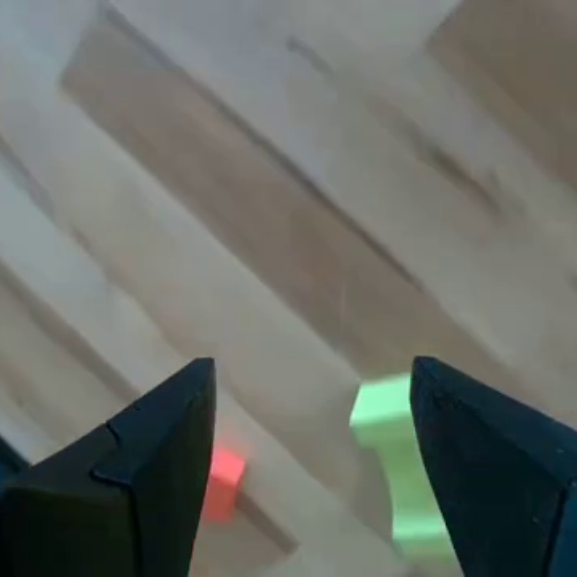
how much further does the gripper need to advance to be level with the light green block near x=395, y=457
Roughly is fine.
6 centimeters

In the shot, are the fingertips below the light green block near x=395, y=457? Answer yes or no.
No

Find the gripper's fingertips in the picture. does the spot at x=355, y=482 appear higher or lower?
Lower

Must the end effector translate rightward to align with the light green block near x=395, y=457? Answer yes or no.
Yes

